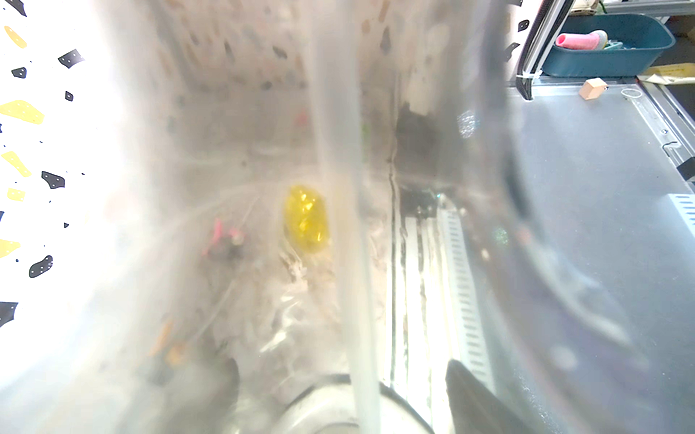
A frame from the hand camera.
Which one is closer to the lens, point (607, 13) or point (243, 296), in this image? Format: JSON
{"answer": "point (243, 296)"}

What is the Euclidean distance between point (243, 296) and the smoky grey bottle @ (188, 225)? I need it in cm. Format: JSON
{"answer_cm": 21.5}

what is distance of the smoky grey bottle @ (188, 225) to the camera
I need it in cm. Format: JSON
{"answer_cm": 52.1}

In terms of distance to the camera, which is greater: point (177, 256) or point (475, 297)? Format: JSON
{"answer": "point (177, 256)"}

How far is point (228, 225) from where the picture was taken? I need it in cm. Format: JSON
{"answer_cm": 51.0}

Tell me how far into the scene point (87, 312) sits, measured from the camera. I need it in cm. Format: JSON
{"answer_cm": 44.3}

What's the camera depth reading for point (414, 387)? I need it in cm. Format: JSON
{"answer_cm": 33.5}

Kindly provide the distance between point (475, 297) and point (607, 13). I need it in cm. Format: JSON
{"answer_cm": 80.8}

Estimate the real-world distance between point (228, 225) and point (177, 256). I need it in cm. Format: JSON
{"answer_cm": 11.0}

